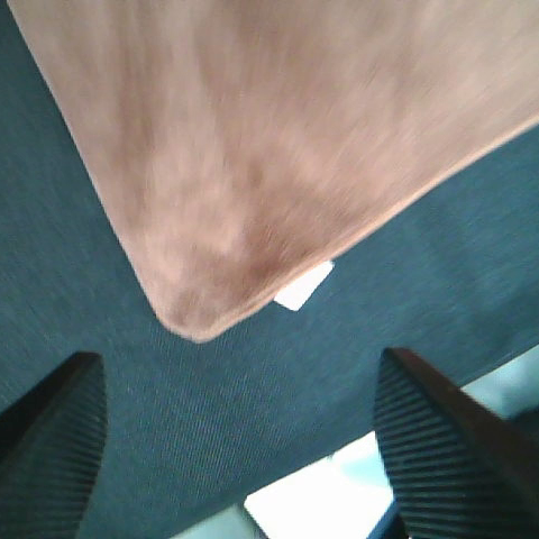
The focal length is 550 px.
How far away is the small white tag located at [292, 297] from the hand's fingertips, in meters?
Approx. 0.157 meters

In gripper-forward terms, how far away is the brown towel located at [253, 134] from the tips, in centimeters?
Approx. 14.2 centimeters

